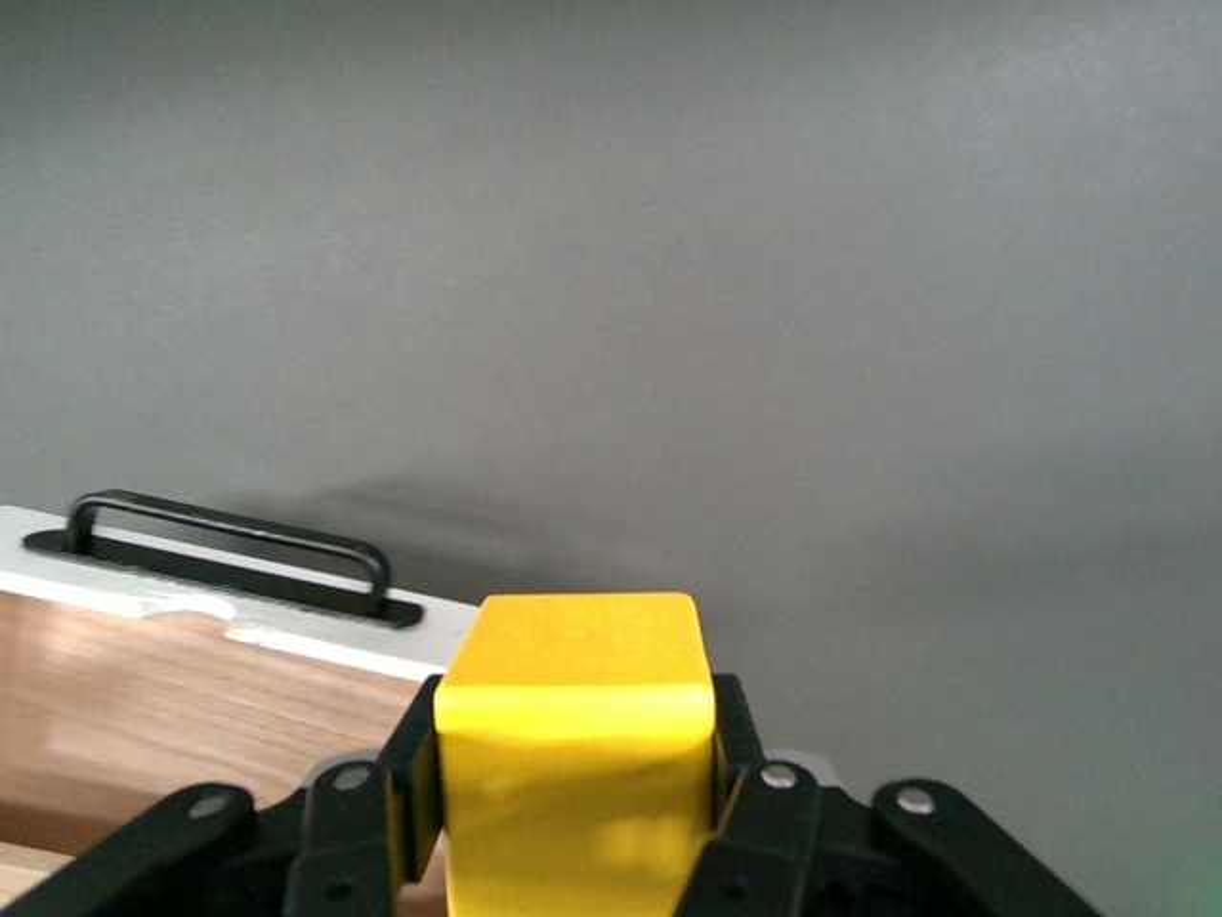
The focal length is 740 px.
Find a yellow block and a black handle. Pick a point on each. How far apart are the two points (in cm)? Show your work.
Yellow block: at (575, 715), depth ≈ 12.6 cm
Black handle: at (125, 501), depth ≈ 36.4 cm
Offset in the image plane ≈ 23.8 cm
Depth offset = 36.4 - 12.6 = 23.8 cm
Straight-line distance = √(offset in the image plane² + depth offset²) = √(23.8² + 23.8²) = 33.7 cm
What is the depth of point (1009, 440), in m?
0.484
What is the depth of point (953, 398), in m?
0.481
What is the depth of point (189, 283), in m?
0.493
